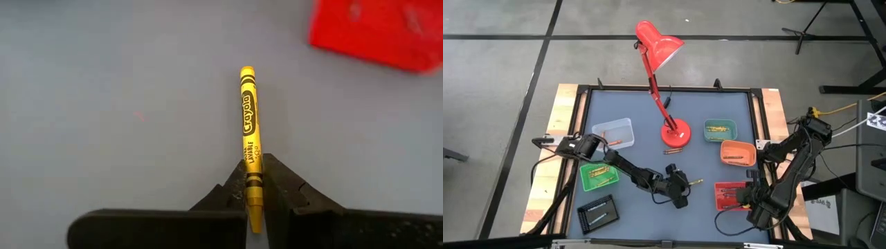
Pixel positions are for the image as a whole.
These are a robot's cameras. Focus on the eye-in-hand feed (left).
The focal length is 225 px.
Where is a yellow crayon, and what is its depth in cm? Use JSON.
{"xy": [248, 148], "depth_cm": 10.5}
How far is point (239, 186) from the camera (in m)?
0.072
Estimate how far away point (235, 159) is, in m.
0.119
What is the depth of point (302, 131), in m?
0.132
